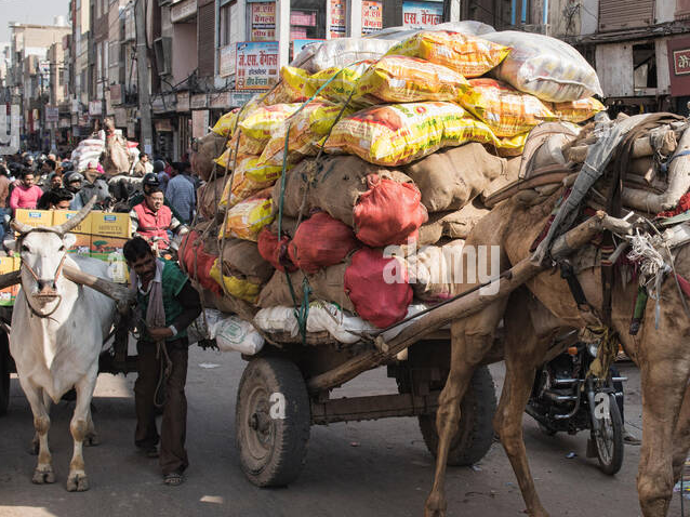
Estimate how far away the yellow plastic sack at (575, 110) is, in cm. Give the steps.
Endpoints: (555, 116), (604, 106)
Actual span ≈ 34.9 cm
Span in pixels = √((604 − 555)² + (116 − 106)²) = 50 px
Focal length ≈ 1130 px
Depth = focal length × actual span ÷ span in pixels = 1130 × 34.9 ÷ 50 = 788.7 cm
